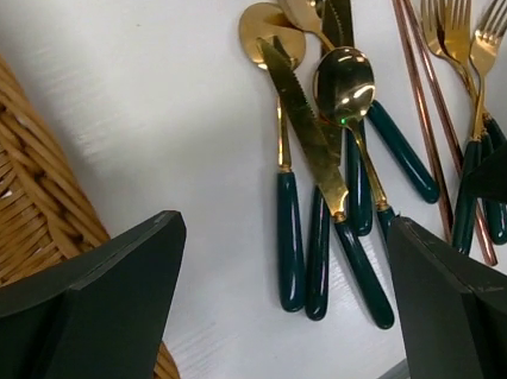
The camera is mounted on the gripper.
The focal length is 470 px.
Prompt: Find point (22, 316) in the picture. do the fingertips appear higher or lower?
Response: higher

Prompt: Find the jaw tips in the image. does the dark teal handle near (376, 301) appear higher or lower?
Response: lower

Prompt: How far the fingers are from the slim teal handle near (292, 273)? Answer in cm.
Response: 12.8cm

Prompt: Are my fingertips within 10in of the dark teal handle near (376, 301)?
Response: yes

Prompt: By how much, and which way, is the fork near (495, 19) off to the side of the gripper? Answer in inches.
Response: right by 5.8in

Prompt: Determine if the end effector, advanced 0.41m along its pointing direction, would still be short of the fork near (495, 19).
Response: no

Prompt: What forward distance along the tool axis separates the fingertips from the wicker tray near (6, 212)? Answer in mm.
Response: 42mm

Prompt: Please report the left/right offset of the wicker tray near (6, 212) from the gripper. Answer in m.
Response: left by 0.135m

